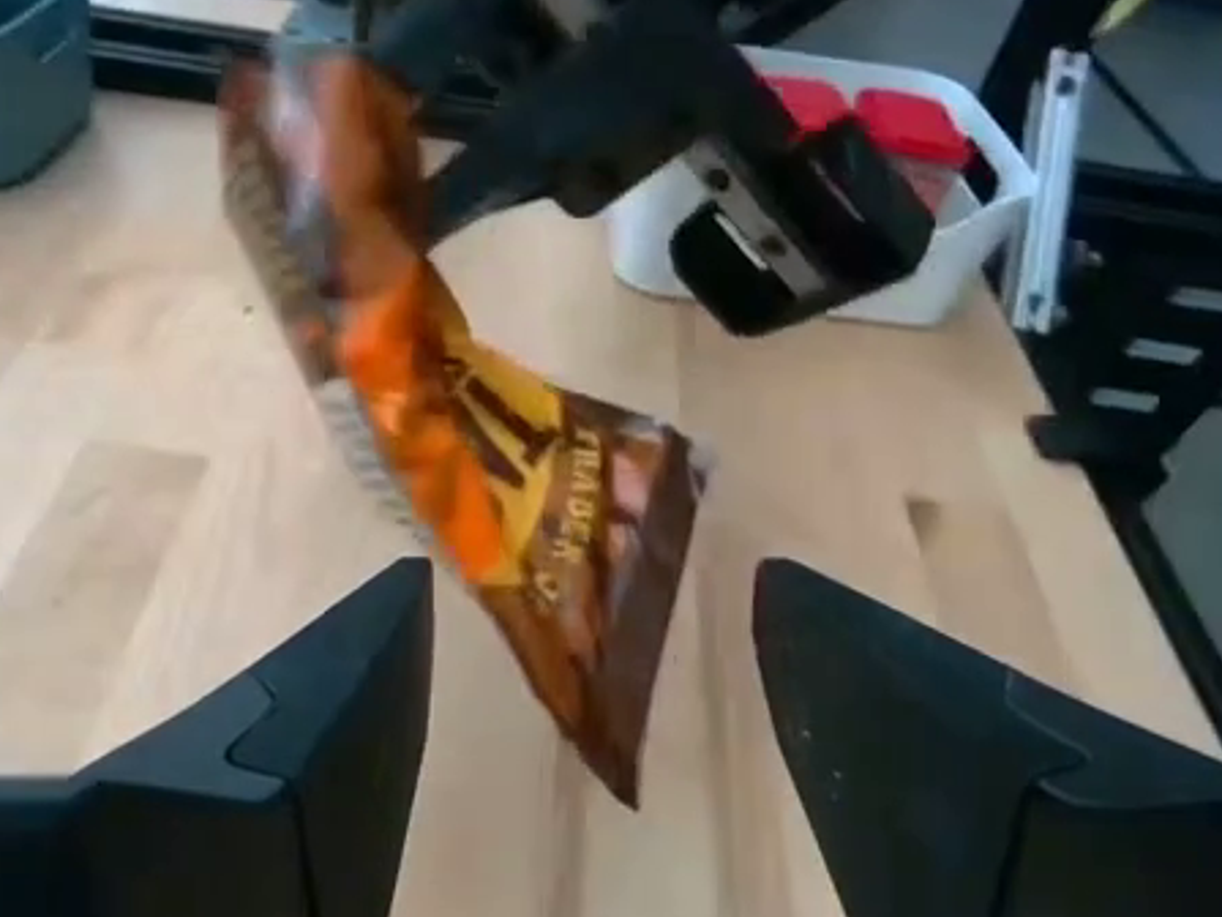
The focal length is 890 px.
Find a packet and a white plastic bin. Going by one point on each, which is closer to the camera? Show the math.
Packet: at (544, 484), depth ≈ 15.1 cm
White plastic bin: at (642, 271), depth ≈ 44.3 cm
Compare the depths: 15.1 < 44.3
Answer: packet
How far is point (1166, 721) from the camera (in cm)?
30.7
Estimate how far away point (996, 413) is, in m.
0.418
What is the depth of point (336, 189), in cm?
12.1
